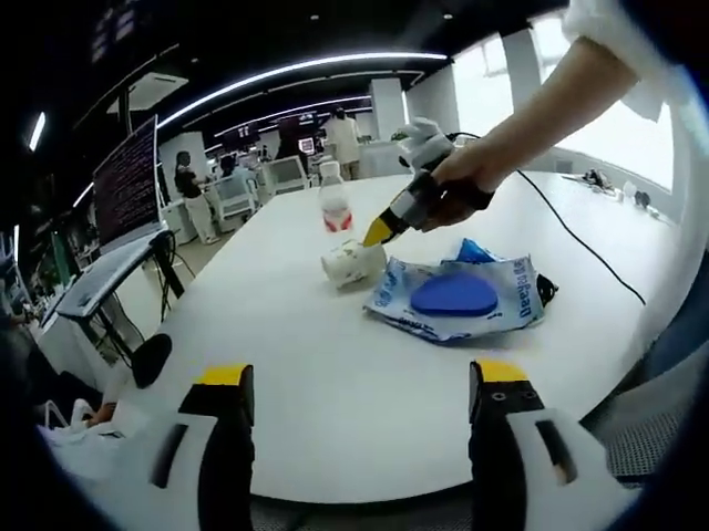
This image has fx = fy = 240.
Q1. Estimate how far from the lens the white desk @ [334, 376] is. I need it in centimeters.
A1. About 22.1 cm.

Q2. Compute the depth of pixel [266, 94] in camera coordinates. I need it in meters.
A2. It's about 4.246 m away.

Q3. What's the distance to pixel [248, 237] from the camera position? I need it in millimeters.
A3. Approximately 639 mm.

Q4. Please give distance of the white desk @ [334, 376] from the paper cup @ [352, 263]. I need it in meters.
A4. I'd say 0.161 m.

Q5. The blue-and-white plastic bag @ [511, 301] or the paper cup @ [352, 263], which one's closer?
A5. The closer one is the blue-and-white plastic bag.

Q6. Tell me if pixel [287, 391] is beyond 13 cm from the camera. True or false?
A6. true

